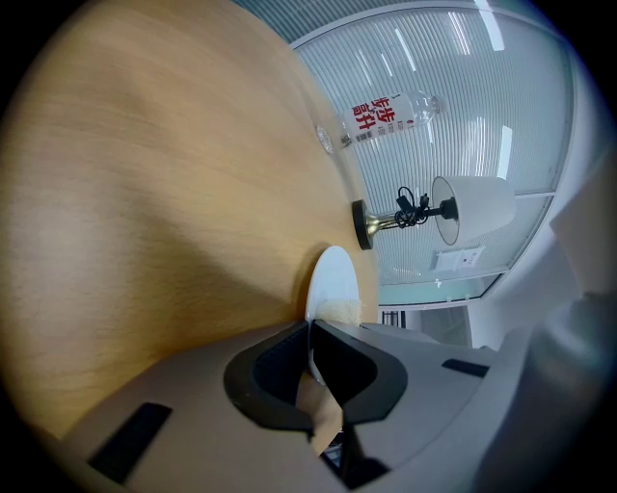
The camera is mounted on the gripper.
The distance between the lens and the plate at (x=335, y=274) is 6.1 in.
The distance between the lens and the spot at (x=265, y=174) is 3.9 in.
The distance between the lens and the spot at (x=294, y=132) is 5.8 in.
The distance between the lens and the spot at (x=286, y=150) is 5.0 in.
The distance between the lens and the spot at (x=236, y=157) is 3.1 in.
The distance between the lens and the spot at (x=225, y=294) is 2.5 in.
